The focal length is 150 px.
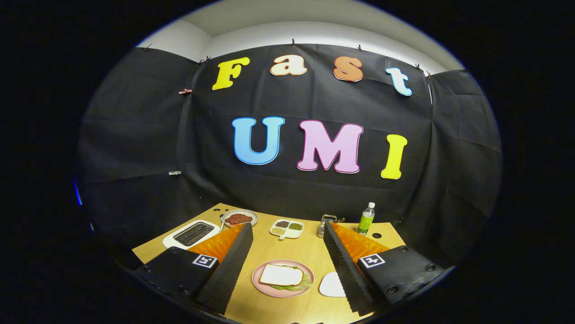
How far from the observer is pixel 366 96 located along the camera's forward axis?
0.675 meters

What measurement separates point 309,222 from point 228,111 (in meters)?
0.915

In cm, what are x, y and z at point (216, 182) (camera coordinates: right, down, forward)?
(-52.9, 11.8, 93.8)

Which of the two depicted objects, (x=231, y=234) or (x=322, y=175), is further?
(x=322, y=175)

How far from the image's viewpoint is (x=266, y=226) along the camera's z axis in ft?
2.357

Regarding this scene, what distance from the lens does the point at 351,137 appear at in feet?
2.386

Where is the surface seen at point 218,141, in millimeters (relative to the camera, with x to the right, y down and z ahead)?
(-479, -195, 872)

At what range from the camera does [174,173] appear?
0.845 metres

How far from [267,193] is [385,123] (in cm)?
84.9

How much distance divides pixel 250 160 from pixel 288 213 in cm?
44.1

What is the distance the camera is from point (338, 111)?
0.720 metres

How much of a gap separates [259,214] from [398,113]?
1106 millimetres

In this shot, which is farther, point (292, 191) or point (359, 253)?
point (292, 191)

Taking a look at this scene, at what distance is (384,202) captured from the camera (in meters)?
0.762

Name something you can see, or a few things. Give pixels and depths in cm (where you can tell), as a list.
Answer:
- plate (269, 288)
- desk (274, 247): 54.2 cm

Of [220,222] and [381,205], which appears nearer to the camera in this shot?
[220,222]

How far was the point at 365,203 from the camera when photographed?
2.563 feet

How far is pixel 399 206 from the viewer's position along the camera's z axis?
2.463 feet
